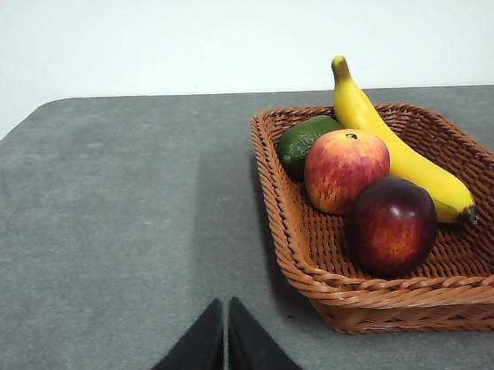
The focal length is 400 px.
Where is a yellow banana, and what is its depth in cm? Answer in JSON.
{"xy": [397, 151], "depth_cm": 36.7}
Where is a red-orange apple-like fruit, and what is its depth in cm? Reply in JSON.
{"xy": [344, 169], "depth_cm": 32.3}
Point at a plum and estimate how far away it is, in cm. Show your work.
Location: (390, 226)
Edges: (368, 271), (414, 184)
Span in pixels = √((414 - 368)² + (271 - 184)²) = 98 px
True span ≈ 6.8 cm
Distance from the camera = focal length × true span / span in pixels = 400 × 6.8 / 98 = 27.8 cm
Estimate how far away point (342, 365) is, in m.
0.242
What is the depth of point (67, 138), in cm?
55.3
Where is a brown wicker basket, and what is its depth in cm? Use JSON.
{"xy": [353, 294], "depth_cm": 21.2}
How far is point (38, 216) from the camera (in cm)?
38.7
